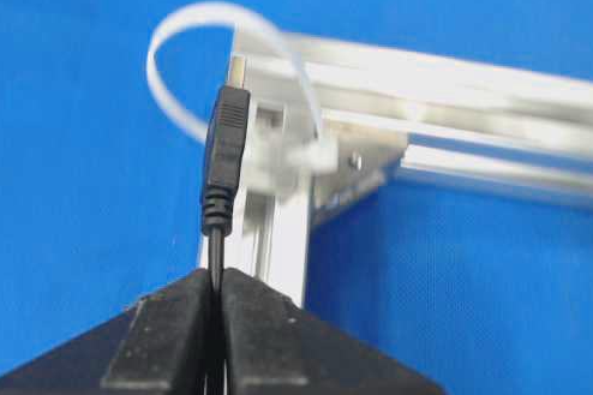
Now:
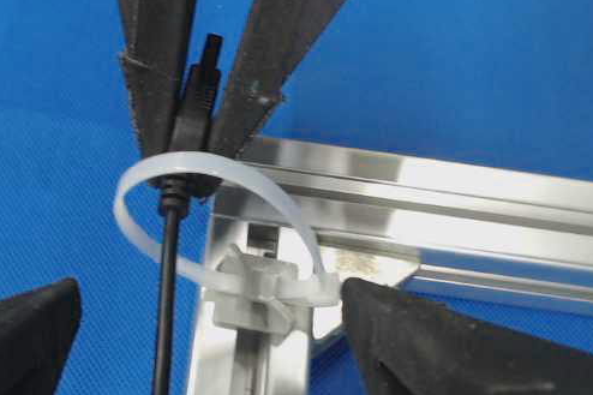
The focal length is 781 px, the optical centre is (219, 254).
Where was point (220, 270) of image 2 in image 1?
hidden
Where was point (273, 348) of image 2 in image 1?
[278, 206]
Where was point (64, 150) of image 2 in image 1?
[89, 50]
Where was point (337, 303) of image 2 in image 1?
[334, 167]
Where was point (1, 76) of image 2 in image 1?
out of view
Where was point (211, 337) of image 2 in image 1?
hidden
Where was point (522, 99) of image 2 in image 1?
[501, 15]
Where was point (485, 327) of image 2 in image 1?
on the gripper
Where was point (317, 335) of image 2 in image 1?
[316, 199]
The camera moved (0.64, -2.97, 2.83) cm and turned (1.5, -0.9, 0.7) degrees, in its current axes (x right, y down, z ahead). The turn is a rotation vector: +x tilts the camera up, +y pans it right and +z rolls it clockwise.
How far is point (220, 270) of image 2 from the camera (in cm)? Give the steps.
Match in image 1: hidden, so can't triangulate
Depth ≈ 19.0 cm
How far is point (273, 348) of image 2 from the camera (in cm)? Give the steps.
Match in image 1: (278, 206)
Lens distortion: small
Corrected for the turn = (278, 206) rotated by (-1.5, 0.9, -0.7) degrees = (290, 226)
Parallax in y = 226 − 348 = -122 px
Pixels from centre = 226 − 254 = -28 px
Depth = (focal length × move down − pixels from centre × move ahead) / parallax = (781 × (-2.97) − (-28) × 2.83) / (-122) = (-2319.57 − (-79.24)) / (-122) = -2240.33 / (-122) = 18.4 cm
